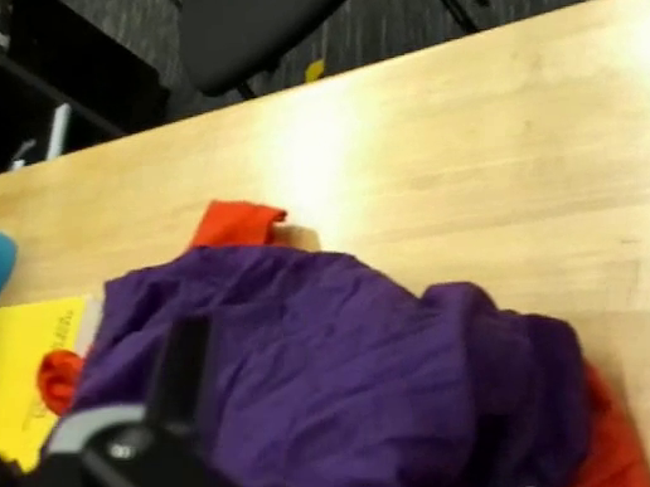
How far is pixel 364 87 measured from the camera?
0.588 metres

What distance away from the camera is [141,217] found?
0.700 metres

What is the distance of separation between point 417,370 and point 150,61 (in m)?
3.057

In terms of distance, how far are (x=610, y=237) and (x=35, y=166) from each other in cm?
57.0

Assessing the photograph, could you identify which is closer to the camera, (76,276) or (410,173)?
(410,173)

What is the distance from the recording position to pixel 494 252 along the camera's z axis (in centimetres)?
47.7

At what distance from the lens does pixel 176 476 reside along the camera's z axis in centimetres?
10.6

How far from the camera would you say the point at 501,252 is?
0.474 m

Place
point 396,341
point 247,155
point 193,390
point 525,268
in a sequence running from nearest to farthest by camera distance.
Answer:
point 193,390 → point 396,341 → point 525,268 → point 247,155

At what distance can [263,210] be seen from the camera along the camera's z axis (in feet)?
1.928

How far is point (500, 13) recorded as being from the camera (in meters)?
1.962

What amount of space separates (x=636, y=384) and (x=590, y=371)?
20 millimetres

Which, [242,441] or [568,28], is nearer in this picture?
[242,441]

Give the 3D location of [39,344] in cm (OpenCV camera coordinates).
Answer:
(-21.3, 7.5, 68.3)

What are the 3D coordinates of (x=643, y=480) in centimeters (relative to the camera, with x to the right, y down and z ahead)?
(13.2, 9.8, 38.5)

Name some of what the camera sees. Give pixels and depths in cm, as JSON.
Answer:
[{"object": "purple garment", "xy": [316, 358], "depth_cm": 39.5}]

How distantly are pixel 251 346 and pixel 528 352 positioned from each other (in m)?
0.124

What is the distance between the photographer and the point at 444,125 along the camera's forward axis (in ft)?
1.741
